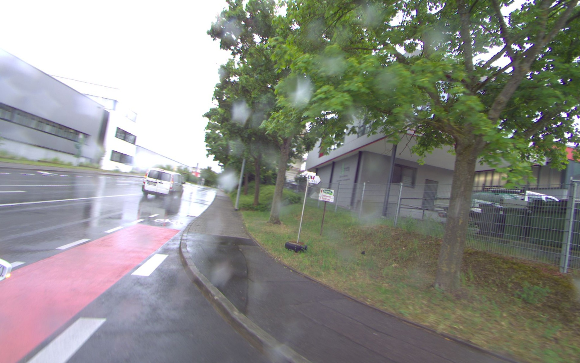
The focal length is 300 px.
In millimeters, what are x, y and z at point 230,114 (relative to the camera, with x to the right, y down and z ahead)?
(-2618, -3142, 12898)

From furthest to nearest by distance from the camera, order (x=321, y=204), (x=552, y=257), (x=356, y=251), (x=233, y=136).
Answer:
1. (x=321, y=204)
2. (x=233, y=136)
3. (x=356, y=251)
4. (x=552, y=257)

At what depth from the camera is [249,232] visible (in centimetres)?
1012

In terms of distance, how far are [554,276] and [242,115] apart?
11483 mm

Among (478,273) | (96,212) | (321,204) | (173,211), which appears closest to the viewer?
(478,273)

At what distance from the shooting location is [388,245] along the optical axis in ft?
28.0

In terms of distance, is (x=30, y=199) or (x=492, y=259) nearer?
(x=492, y=259)

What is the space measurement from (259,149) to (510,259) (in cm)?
1010

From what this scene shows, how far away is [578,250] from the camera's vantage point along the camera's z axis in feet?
20.7

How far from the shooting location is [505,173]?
3976mm

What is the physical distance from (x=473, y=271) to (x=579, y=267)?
1.80 m

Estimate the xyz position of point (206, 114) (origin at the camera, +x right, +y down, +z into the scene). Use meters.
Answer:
(-5.13, -4.40, 18.06)

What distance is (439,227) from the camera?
27.6 ft

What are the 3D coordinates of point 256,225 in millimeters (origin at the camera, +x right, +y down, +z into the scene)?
(-1352, 1343, 11556)

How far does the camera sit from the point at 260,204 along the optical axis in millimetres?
20643

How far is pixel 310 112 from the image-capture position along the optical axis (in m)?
4.00

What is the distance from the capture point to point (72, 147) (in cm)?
3757

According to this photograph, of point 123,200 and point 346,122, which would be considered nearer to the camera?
point 346,122

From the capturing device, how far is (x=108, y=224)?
8412 millimetres

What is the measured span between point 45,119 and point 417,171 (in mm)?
38118

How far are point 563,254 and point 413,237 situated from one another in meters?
3.18

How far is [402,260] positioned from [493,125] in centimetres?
435

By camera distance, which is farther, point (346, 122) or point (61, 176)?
point (61, 176)
